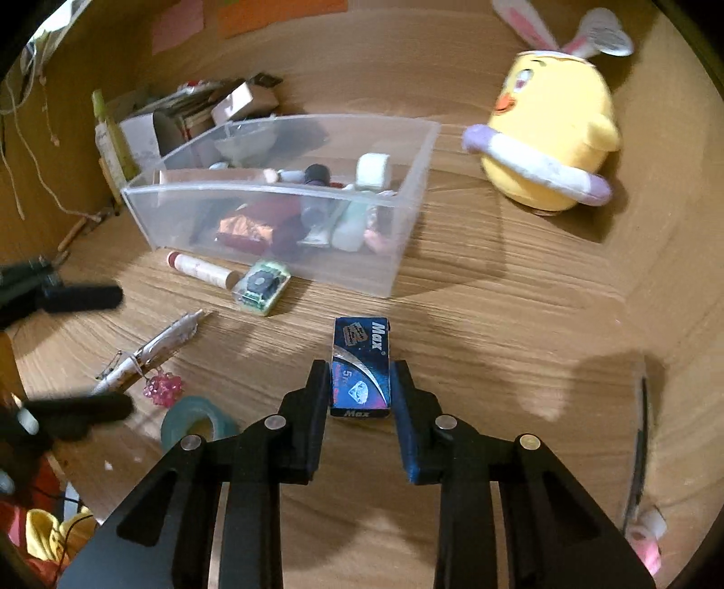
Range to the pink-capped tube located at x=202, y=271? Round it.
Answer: Around 7 inches
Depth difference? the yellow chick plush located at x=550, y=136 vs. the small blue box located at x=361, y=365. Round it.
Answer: Around 1 inch
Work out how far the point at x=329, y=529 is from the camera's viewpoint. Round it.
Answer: Around 4 inches
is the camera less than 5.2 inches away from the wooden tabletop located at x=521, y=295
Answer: No
